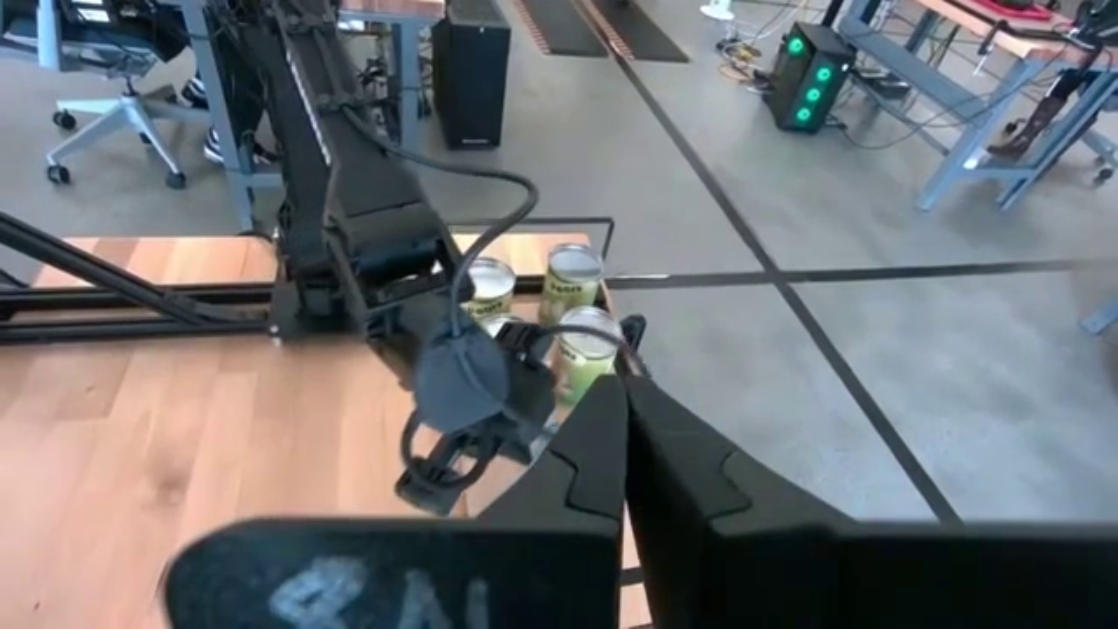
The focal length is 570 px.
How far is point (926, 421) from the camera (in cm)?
194.0
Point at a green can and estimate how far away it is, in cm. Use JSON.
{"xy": [491, 273], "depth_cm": 64.0}
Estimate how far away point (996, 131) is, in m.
3.411
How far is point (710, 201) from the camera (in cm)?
281.6
